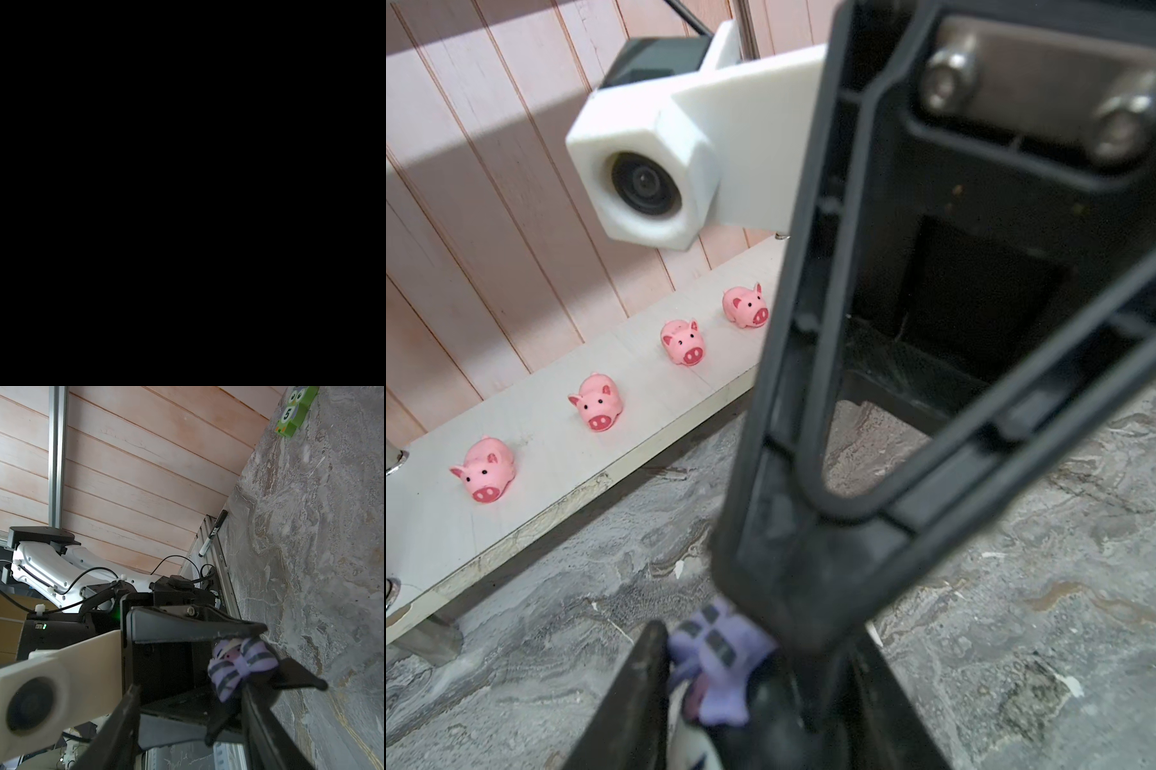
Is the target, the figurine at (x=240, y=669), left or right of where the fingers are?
right
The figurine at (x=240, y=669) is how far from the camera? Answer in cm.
9.3 cm
